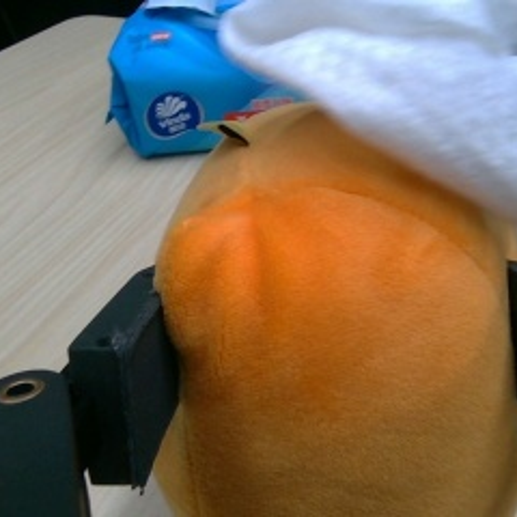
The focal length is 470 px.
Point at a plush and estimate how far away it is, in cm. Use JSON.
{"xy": [330, 281], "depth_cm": 7.5}
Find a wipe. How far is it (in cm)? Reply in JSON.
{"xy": [414, 70], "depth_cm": 8.5}
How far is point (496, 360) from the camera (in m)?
0.08
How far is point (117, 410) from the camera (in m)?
0.07
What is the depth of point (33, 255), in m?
0.26
